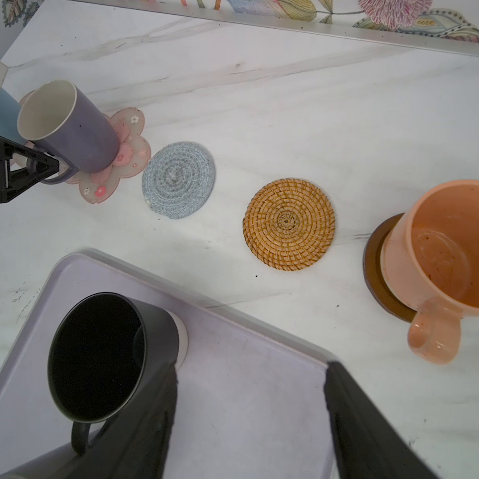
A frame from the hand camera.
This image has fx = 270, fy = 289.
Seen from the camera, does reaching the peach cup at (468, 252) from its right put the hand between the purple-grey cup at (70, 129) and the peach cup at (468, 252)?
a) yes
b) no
b) no
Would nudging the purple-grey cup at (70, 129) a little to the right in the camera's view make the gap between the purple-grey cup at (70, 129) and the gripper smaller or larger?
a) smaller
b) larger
a) smaller
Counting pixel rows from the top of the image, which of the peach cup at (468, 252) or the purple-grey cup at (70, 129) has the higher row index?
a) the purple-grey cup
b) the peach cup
b) the peach cup
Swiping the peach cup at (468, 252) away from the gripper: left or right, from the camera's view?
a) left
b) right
b) right
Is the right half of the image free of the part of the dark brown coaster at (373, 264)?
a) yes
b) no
b) no
